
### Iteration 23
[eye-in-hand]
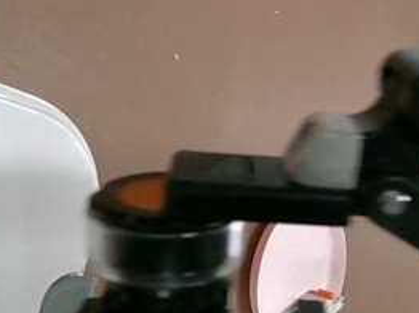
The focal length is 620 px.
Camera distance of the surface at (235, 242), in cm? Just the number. 13.6

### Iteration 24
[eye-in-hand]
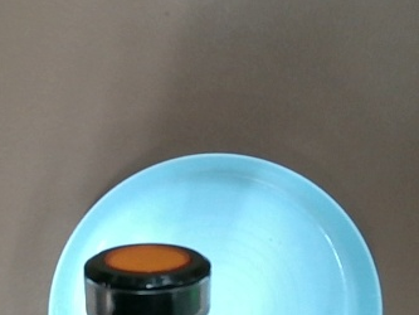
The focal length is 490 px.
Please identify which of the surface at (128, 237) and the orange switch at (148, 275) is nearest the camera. orange switch at (148, 275)
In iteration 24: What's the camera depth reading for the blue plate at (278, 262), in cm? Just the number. 28.0
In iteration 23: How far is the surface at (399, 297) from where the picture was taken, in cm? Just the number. 97.6
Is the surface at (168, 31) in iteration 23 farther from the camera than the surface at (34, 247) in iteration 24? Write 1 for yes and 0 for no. 1
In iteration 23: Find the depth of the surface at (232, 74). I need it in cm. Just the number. 64.6
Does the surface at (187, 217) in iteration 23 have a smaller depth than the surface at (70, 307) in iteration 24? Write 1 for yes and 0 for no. 1
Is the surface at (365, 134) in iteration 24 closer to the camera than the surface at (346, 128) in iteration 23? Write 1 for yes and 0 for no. 0
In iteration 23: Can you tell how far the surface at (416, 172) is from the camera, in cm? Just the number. 13.4
